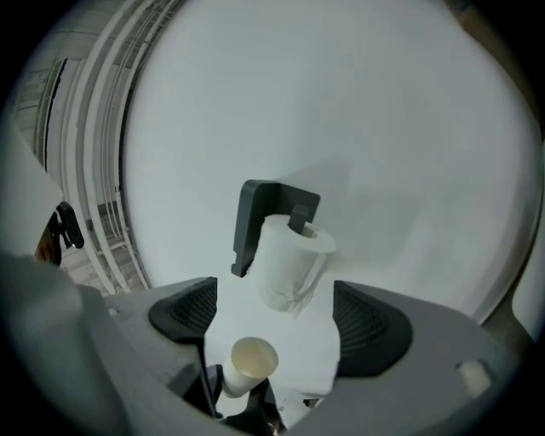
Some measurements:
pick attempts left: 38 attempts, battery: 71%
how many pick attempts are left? 38 attempts
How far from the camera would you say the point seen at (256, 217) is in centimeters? 18.7 cm.
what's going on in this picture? a gripper with two dark ridged fingers is reaching over a plain white surface. between and just beyond the fingers there's a white paper roll on a dark holder, with a small pale cylindrical thing closer to the camera. the edges of the view are dark and curved, and some pale rails or pipes show in the upper left.
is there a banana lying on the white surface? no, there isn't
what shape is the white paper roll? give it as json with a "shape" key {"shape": "cylinder"}
